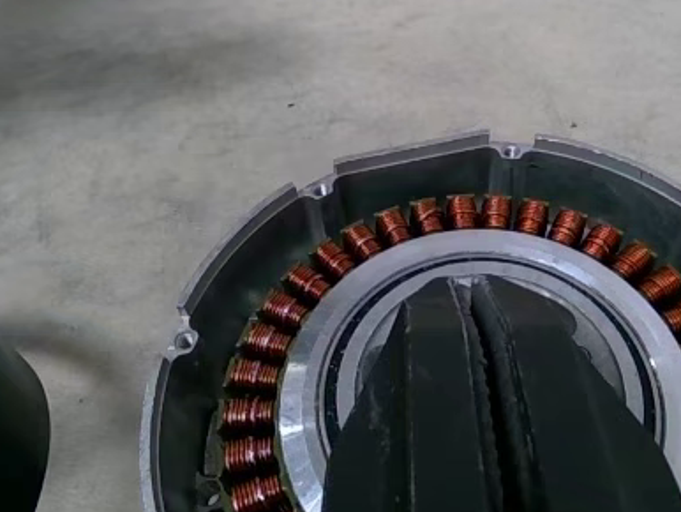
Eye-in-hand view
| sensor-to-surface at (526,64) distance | 174 mm |
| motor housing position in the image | (651,355) |
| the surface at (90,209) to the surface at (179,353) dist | 64 mm |
